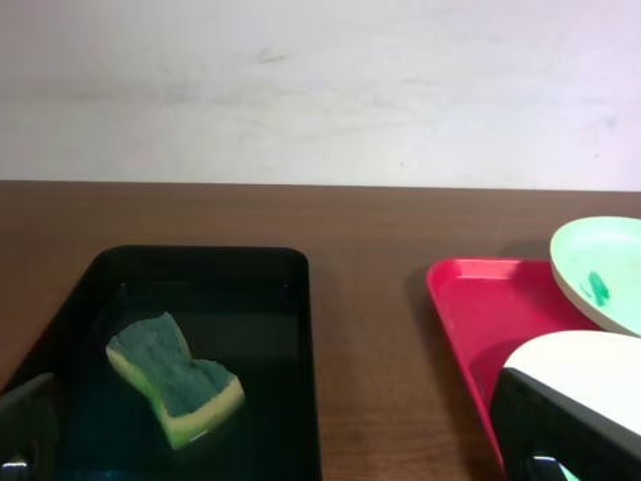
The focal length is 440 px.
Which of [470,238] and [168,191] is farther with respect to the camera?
[168,191]

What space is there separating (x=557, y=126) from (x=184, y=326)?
54.2cm

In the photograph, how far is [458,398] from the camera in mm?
312

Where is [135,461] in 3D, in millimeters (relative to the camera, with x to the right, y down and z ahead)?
(-111, 133, 249)

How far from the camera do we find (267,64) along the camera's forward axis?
1.769 feet

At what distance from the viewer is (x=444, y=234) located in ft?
1.701

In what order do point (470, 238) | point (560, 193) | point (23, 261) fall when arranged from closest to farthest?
point (23, 261)
point (470, 238)
point (560, 193)

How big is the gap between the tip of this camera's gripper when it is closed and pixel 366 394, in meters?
0.230

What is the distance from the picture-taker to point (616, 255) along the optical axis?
17.95 inches

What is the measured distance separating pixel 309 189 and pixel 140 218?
23.1 centimetres

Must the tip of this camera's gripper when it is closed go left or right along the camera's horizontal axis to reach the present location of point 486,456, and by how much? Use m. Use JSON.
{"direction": "right", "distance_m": 0.111}

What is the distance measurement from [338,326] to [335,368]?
46 millimetres

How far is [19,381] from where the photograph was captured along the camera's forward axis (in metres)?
0.249

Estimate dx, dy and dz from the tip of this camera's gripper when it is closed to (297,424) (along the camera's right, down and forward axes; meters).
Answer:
(-0.006, 0.086, 0.186)

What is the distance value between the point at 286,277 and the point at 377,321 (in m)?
0.091

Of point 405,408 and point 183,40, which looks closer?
point 405,408

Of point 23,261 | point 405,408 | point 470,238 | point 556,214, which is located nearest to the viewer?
point 405,408

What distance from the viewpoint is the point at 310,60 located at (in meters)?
0.541

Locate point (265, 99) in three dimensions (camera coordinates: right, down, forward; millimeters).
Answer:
(-73, -184, 561)

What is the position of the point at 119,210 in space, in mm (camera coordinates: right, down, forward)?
(-256, -38, 530)

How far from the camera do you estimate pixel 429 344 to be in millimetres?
357

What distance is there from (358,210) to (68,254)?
0.343 metres

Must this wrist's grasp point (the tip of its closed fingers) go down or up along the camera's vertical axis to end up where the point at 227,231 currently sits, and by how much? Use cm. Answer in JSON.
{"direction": "up", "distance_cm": 4.4}

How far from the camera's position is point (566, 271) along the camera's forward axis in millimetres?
415

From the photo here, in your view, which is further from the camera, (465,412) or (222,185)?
(222,185)

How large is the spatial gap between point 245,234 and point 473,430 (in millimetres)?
307

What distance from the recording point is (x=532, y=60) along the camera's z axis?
55.7 centimetres
